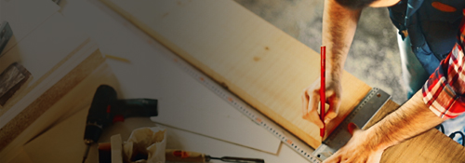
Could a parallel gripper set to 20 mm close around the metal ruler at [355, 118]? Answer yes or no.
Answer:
No
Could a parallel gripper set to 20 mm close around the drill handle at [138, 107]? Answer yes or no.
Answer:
No
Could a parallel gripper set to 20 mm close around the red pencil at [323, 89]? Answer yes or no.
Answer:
Yes
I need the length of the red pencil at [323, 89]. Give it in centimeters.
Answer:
Roughly 17.7 cm
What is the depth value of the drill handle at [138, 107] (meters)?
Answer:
Roughly 1.054 m
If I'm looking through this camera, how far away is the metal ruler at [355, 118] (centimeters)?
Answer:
Roughly 96.1 cm
